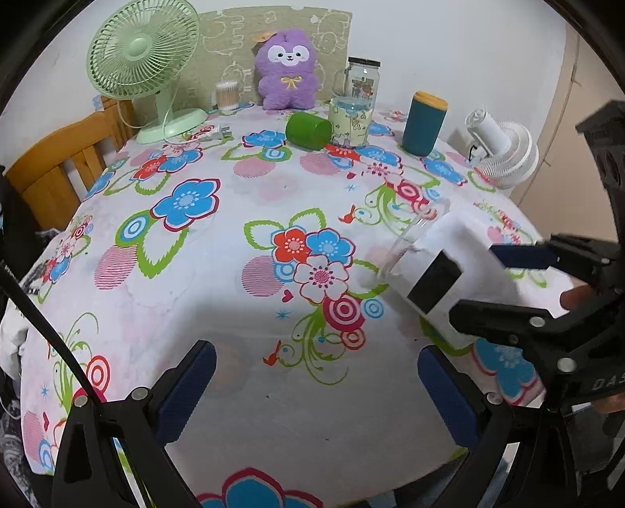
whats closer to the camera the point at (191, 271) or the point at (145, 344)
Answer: point at (145, 344)
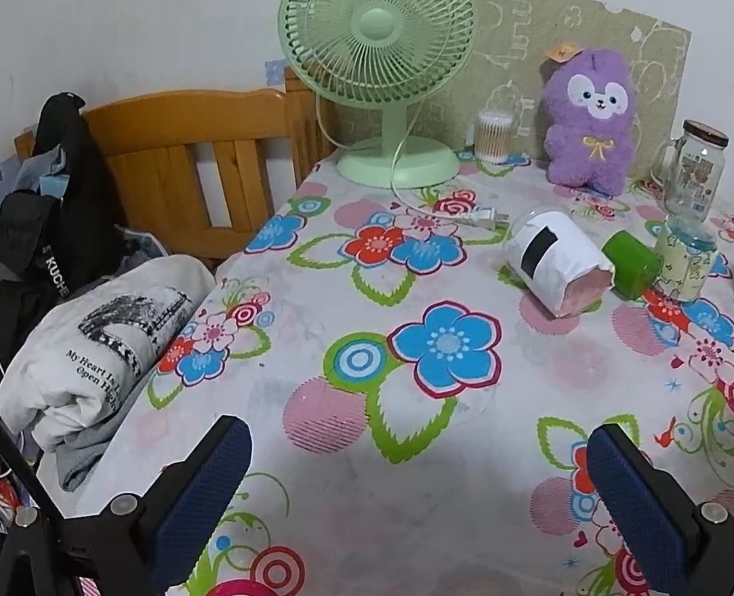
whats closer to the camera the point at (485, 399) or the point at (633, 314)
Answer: point at (485, 399)
